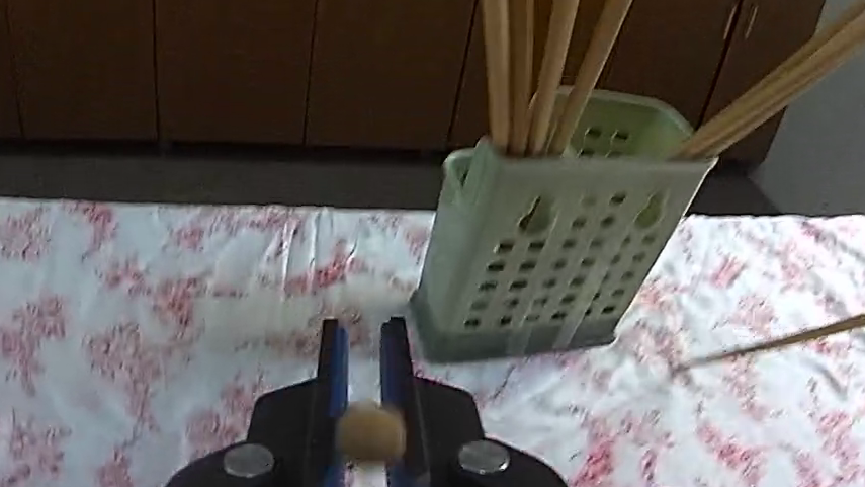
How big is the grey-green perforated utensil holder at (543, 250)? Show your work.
True size ≈ 17.1 cm
Opposite edges: (465, 360), (618, 95)
Size in pixels = √((618 − 465)² + (360 − 95)²) = 306 px
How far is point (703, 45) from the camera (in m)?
1.53
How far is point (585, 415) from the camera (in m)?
0.32
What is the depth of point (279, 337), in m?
0.34
